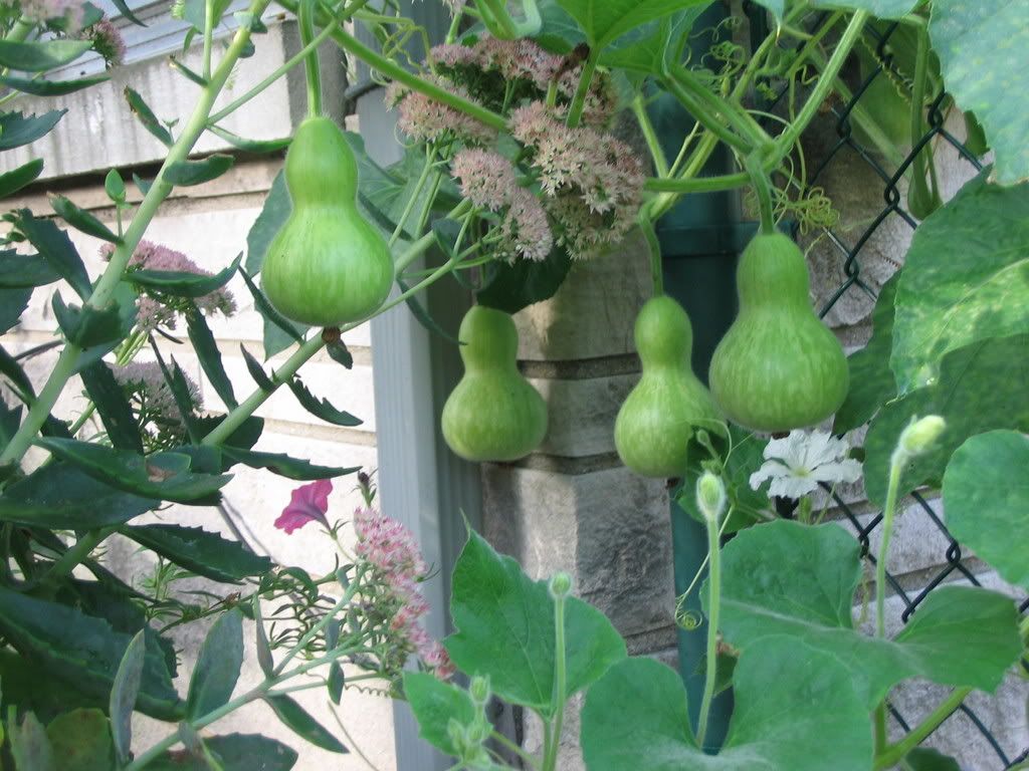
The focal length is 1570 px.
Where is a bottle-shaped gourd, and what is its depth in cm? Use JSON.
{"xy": [326, 237], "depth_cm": 87.4}
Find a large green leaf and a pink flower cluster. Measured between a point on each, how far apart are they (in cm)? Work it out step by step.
Large green leaf: at (522, 629), depth ≈ 77.0 cm
Pink flower cluster: at (401, 583), depth ≈ 90.4 cm
Offset in the image plane ≈ 6.9 cm
Depth offset = 90.4 - 77.0 = 13.4 cm
Total distance = √(offset in the image plane² + depth offset²) = √(6.9² + 13.4²) = 15.1 cm
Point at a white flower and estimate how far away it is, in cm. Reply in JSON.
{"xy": [805, 464], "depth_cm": 106.5}
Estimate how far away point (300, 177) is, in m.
0.89
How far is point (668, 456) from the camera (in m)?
1.11
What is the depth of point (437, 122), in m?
1.04
